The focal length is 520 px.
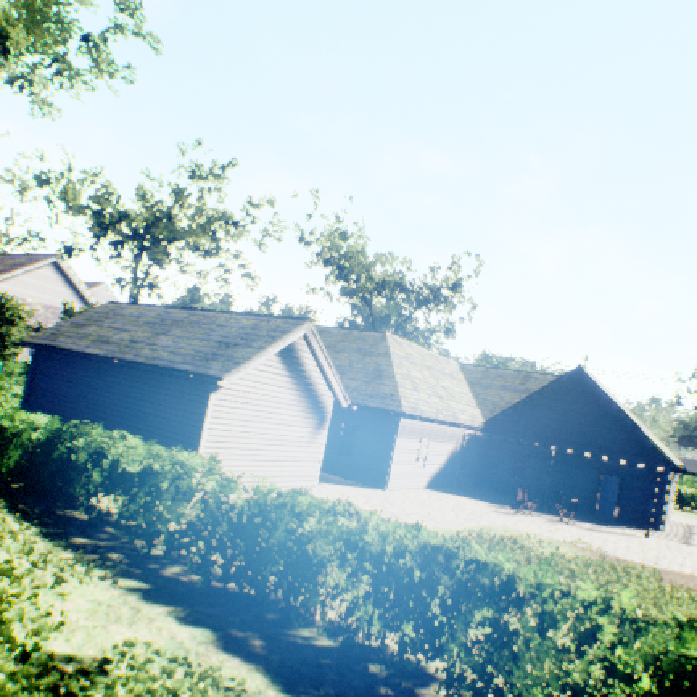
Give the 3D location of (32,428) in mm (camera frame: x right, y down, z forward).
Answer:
(-7819, 2113, 13765)

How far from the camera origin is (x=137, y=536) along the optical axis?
377 inches

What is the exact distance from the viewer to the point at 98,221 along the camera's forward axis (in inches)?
1266

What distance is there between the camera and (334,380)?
57.7 feet

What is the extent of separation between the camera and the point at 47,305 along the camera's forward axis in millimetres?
51543

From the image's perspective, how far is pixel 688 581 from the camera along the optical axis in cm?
1411

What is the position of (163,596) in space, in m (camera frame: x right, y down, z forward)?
(-2.68, 3.68, 7.65)

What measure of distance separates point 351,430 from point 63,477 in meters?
14.1

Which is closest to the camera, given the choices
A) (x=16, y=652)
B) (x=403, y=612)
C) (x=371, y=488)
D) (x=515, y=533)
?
(x=16, y=652)

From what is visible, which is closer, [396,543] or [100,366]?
[396,543]

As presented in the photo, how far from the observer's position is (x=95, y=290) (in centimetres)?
7021

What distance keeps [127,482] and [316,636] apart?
5.05 metres

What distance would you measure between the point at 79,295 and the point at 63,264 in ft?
11.0

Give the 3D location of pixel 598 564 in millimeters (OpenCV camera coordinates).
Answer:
(7573, 6574, 14419)

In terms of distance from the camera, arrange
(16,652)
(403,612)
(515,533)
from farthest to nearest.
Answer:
(515,533), (403,612), (16,652)

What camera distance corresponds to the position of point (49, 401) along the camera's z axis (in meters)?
19.4

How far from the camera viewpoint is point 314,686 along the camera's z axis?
5.82m

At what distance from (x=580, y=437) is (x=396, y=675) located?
23.6 meters

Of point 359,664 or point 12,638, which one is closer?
point 12,638

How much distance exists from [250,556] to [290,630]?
4.26 ft

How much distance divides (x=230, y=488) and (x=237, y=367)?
592 centimetres

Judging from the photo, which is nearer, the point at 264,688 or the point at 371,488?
the point at 264,688

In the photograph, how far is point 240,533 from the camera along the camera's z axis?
320 inches
